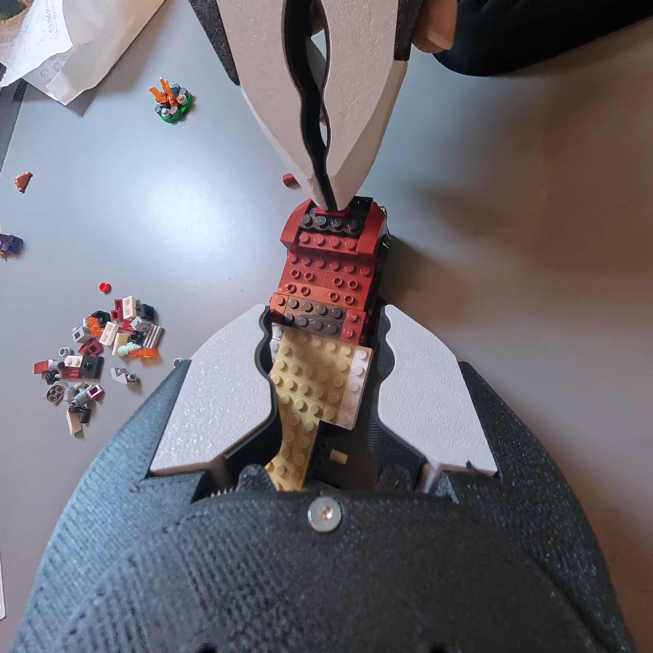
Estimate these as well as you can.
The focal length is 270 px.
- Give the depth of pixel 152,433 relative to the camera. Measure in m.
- Along the camera's viewing axis, pixel 152,433 is 0.068m out.
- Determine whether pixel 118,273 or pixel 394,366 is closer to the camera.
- Out of pixel 118,273 and pixel 394,366, closest to the camera is pixel 394,366.
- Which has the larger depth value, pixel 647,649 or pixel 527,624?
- When pixel 647,649 and pixel 527,624 are compared by camera distance, the farther is pixel 647,649.
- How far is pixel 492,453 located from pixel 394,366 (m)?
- The direct distance between pixel 492,453 and pixel 394,366 works out to 0.034m.
